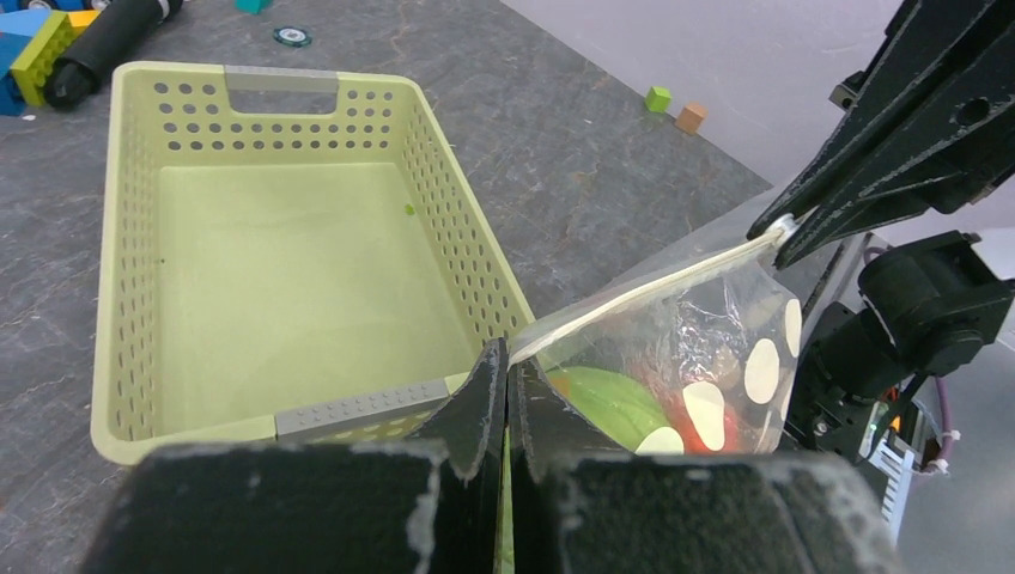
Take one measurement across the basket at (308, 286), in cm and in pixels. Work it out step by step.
Physical size ≈ 21.6 cm
Edge pixels: (101, 260), (516, 284)
Size in the image = √((516 − 101)² + (284 − 260)²) = 416 px
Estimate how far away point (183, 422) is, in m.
0.29
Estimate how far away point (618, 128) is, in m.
0.66
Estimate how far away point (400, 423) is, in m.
0.26
